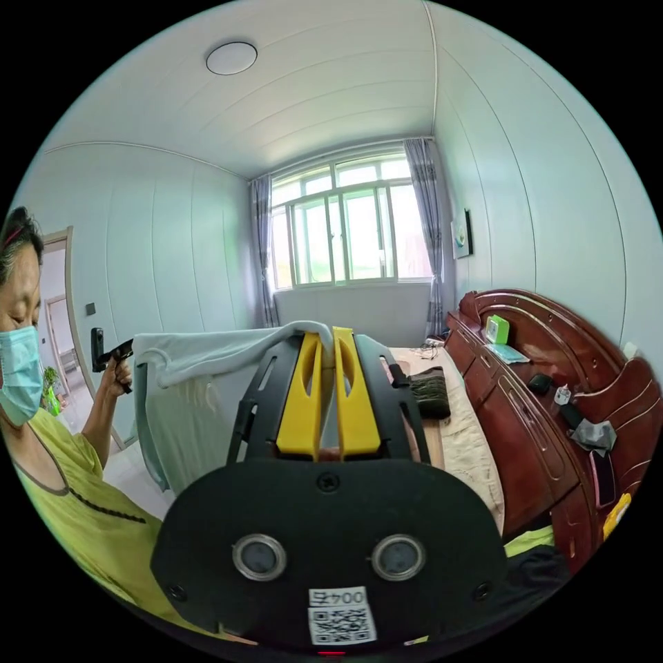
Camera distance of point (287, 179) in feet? Estimated at 8.7 feet.
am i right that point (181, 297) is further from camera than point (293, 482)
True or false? True
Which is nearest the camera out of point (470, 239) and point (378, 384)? The nearer one is point (378, 384).
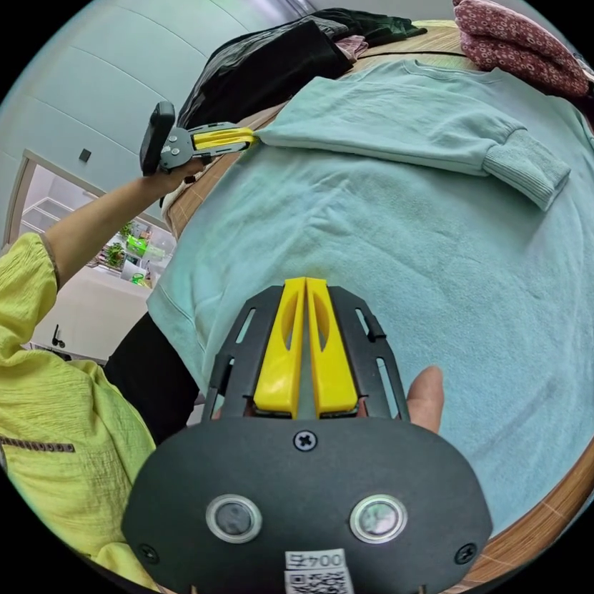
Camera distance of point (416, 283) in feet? Estimated at 0.4 feet.
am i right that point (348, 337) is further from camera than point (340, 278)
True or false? False
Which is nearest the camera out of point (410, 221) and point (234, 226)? The nearer one is point (410, 221).
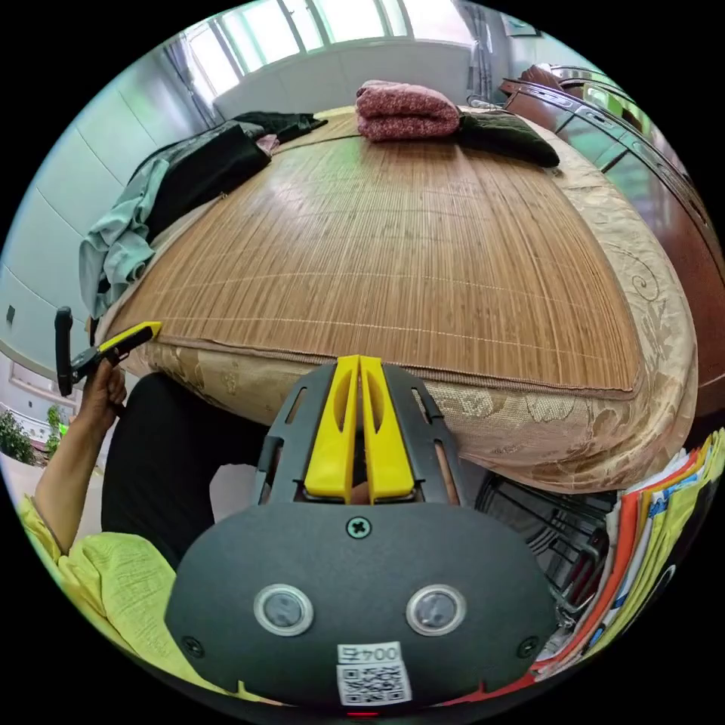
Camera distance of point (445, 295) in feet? Estimated at 0.7 feet.
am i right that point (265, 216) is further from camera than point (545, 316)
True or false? True
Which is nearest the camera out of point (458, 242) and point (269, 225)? The nearer one is point (458, 242).
